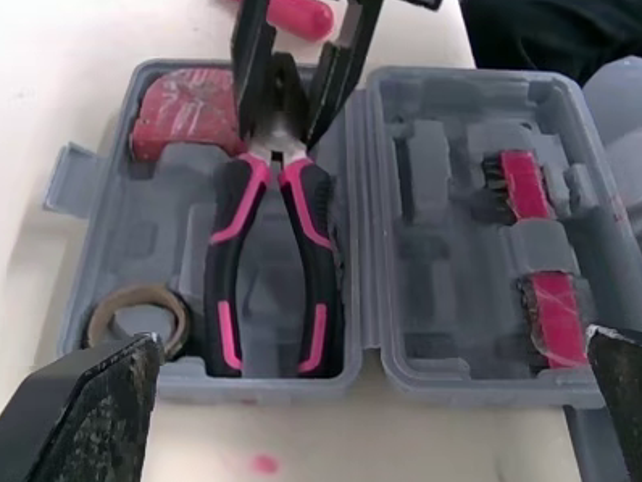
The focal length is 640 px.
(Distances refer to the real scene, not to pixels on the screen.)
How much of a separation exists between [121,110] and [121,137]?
18 mm

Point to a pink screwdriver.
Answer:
(283,7)

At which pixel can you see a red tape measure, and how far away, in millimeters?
[184, 112], 326 millimeters

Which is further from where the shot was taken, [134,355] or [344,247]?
[344,247]

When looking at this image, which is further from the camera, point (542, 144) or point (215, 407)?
point (542, 144)

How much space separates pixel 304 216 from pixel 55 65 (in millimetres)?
203

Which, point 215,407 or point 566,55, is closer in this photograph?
point 215,407

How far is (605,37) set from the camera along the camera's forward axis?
86.7cm

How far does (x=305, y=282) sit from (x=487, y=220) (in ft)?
0.308

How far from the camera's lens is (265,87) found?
28.1 centimetres

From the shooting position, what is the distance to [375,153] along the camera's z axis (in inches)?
12.32

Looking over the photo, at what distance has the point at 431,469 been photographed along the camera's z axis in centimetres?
23.0

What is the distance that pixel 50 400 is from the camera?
69 millimetres

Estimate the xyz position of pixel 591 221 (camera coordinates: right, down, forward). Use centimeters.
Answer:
(12.3, -0.9, 29.1)

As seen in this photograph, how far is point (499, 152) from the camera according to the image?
1.046ft

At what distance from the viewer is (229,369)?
0.239 m

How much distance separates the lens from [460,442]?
0.237 metres

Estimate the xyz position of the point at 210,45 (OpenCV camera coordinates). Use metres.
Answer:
(-0.066, -0.117, 0.391)

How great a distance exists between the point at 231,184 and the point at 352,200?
0.187 ft
